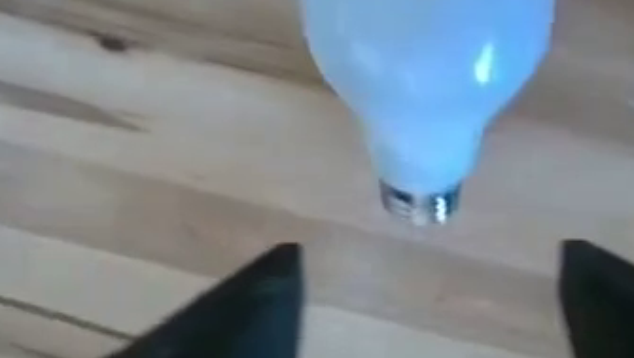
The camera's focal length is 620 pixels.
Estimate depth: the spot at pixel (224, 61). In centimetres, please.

That's 20.1 centimeters.

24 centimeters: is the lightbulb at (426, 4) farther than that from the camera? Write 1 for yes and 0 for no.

0

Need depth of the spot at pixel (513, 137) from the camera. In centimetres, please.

Approximately 19.2 centimeters.

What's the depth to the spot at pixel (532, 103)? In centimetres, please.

I'd say 18.4 centimeters.

